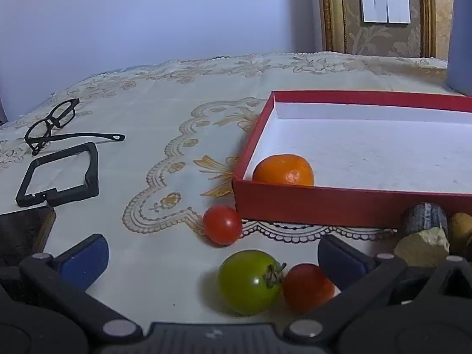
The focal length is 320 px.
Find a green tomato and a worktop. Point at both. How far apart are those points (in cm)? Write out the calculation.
Green tomato: at (250, 281), depth ~ 14.6 cm
Worktop: at (159, 129), depth ~ 40.1 cm
Difference across the image ~ 13.2 cm
Depth difference = 40.1 - 14.6 = 25.5 cm
Distance = sqrt(difference across the image**2 + depth difference**2) = sqrt(13.2**2 + 25.5**2) = 28.7 cm
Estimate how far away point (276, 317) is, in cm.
15.3
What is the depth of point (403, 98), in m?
0.318
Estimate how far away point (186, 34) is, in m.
0.977
